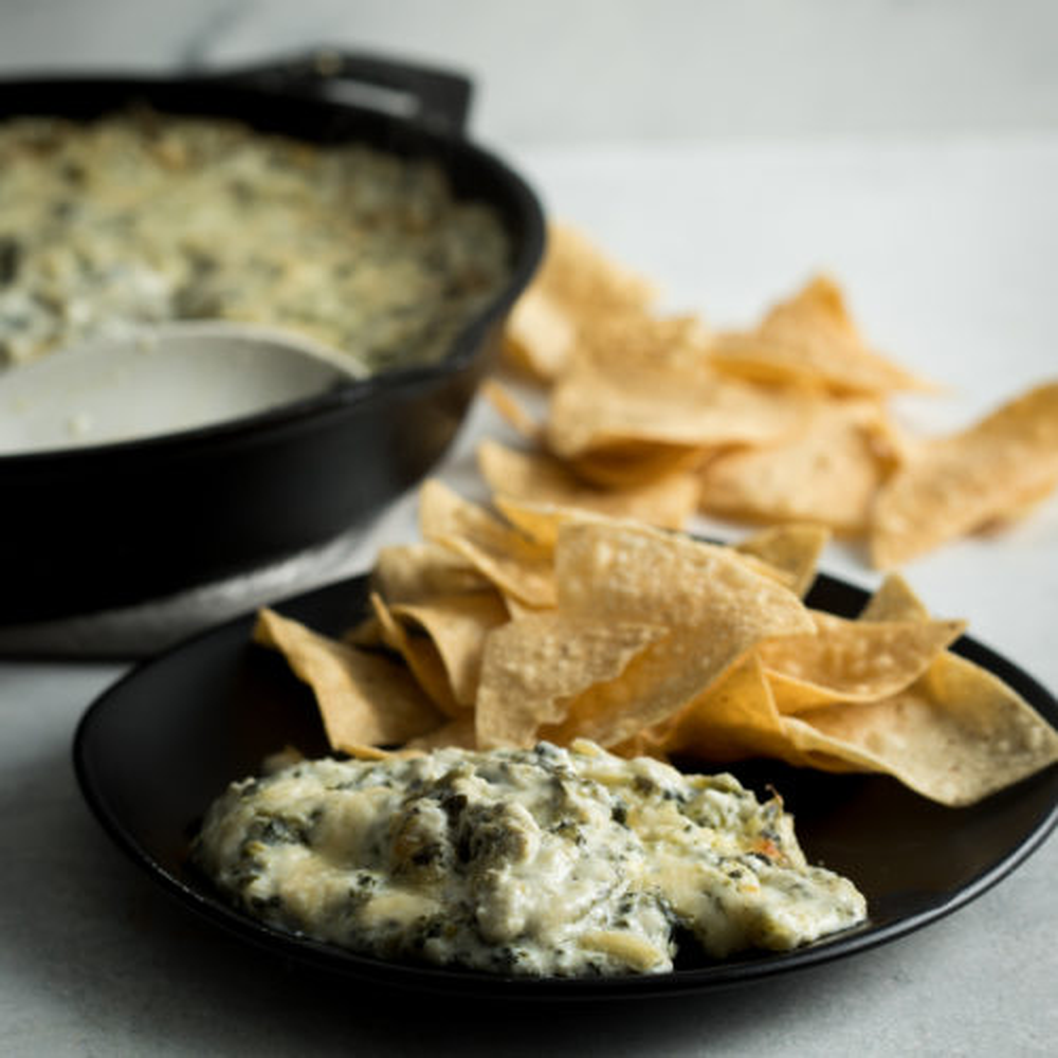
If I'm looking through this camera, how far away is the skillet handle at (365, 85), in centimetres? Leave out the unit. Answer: 91.0
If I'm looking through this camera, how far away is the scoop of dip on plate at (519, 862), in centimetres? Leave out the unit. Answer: 52.7
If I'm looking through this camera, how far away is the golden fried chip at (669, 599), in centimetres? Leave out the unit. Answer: 61.7
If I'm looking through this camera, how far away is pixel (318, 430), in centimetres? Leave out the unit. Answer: 66.9
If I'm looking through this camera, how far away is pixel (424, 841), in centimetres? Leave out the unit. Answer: 53.4
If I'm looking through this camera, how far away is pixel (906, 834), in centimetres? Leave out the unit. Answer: 57.4
